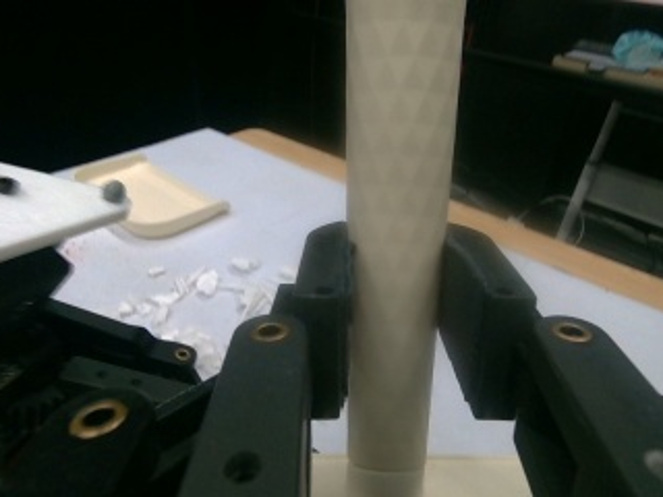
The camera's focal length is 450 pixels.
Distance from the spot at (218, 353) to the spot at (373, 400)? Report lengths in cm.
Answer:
26.2
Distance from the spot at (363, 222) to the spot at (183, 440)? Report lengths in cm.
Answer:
4.9
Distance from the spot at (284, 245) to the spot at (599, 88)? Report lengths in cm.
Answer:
95.2
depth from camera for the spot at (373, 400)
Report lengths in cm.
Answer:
9.8
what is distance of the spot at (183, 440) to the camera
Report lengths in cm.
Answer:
6.8
